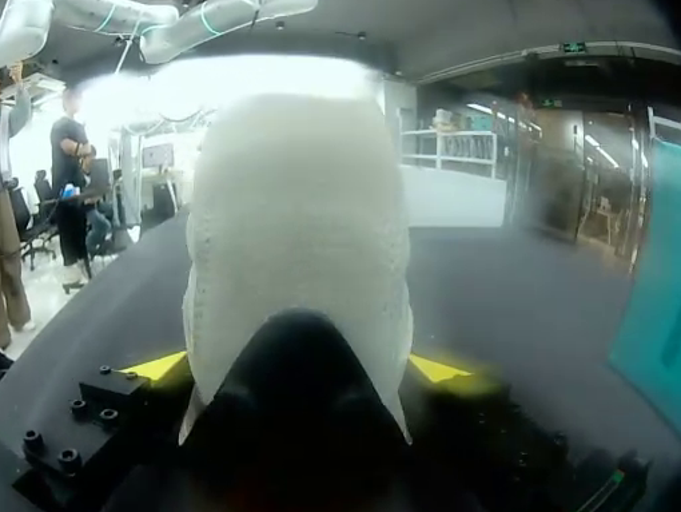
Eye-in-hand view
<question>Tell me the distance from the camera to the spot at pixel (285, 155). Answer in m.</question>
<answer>That's 0.070 m.</answer>
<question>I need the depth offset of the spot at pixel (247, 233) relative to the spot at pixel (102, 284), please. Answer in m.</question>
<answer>Estimated -0.128 m.</answer>
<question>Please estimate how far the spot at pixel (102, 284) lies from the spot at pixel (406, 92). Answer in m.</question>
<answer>Somewhere around 5.572 m.</answer>
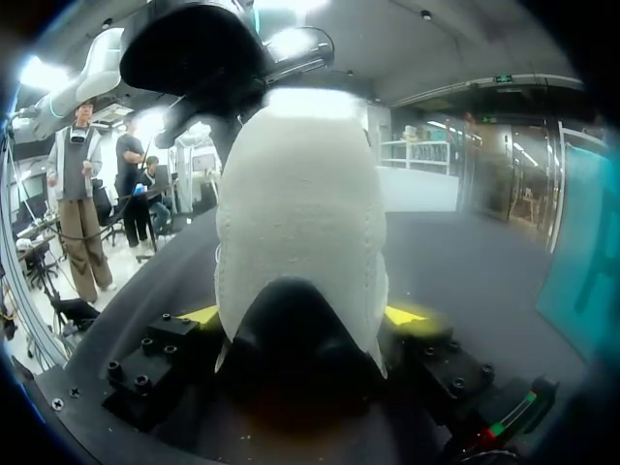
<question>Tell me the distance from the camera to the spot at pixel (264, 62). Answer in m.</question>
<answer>That's 0.098 m.</answer>
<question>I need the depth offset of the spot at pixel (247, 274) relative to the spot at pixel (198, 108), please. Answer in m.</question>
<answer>Estimated -0.036 m.</answer>
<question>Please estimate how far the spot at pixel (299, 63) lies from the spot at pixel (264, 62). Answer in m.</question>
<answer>Somewhere around 0.023 m.</answer>
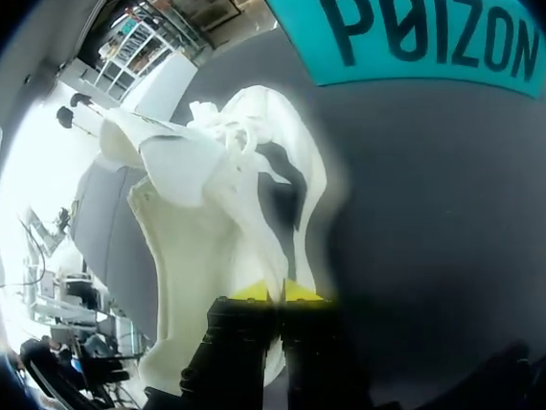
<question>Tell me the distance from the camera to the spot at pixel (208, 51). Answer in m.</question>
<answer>That's 2.561 m.</answer>
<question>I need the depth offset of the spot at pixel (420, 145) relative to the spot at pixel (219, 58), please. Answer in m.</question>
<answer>Estimated -0.282 m.</answer>
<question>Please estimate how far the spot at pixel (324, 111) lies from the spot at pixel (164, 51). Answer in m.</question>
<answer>Somewhere around 3.691 m.</answer>
